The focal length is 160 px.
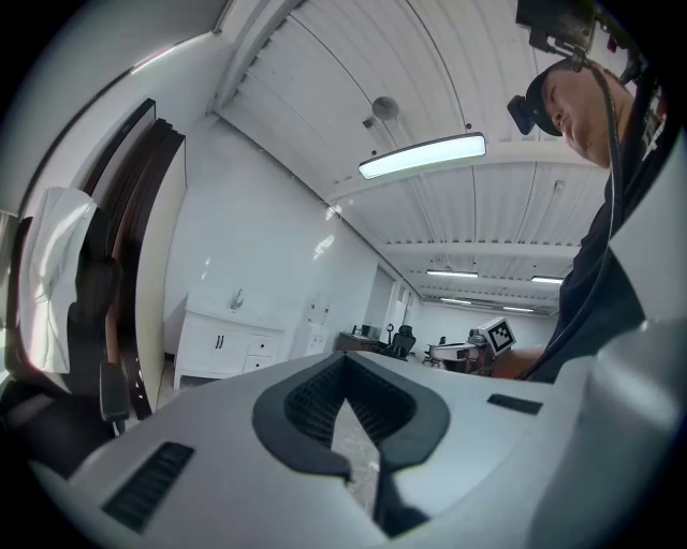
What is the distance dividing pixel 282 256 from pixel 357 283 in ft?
6.09

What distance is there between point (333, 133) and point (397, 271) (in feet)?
14.27

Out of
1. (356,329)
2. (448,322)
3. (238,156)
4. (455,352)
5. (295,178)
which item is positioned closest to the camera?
(455,352)

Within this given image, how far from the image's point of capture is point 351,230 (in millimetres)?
3299

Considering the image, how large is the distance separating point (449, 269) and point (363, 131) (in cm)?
385.1

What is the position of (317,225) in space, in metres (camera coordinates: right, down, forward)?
(-0.456, -0.816, 2.625)

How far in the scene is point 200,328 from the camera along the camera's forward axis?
3.534 ft

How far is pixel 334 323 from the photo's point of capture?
304.4cm

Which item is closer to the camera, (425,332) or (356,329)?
(356,329)

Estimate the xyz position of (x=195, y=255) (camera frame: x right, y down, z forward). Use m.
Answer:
(-1.590, -0.198, 1.367)

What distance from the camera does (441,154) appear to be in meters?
1.07

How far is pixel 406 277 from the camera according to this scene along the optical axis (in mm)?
5301

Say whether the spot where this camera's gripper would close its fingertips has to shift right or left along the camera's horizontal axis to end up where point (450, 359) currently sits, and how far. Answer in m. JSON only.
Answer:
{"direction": "right", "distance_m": 0.245}

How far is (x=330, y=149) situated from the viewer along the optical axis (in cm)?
177.5

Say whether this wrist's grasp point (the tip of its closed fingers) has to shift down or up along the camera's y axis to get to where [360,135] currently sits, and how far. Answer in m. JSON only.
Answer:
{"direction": "up", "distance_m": 1.620}

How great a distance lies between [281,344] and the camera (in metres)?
2.21

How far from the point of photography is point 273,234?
205.8 centimetres

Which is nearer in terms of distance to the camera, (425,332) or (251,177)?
(251,177)

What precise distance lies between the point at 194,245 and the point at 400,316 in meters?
5.82

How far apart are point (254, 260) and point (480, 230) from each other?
11.601 feet

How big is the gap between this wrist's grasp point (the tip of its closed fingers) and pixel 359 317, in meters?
3.69

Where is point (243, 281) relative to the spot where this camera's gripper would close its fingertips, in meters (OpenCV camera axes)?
(-1.250, 0.037, 1.684)

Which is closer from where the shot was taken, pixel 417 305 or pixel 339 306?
pixel 339 306

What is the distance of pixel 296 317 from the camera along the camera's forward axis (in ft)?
7.91

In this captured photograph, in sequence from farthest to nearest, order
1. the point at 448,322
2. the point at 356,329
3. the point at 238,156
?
the point at 448,322 > the point at 356,329 > the point at 238,156

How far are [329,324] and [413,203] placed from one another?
8.376 feet

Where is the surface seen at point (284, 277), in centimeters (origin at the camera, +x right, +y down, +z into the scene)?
(-85.2, 4.3, 223.7)
